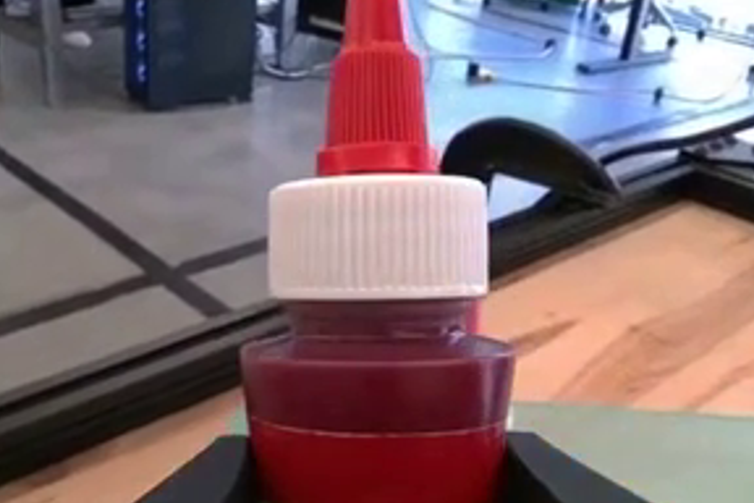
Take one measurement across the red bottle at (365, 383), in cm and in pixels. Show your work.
Actual span ≈ 3.0 cm
Edges: (244, 383), (509, 383)
Apparent span = 509 − 244 = 265 px
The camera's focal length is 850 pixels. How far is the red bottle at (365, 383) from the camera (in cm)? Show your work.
Distance from the camera = focal length × actual span ÷ apparent span = 850 × 3.0 ÷ 265 = 9.6 cm
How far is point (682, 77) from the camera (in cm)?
377.1
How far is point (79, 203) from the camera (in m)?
2.40
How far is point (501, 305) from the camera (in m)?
0.39
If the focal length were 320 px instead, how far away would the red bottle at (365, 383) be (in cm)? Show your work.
Distance from the camera = focal length × actual span ÷ apparent span = 320 × 3.0 ÷ 265 = 3.6 cm
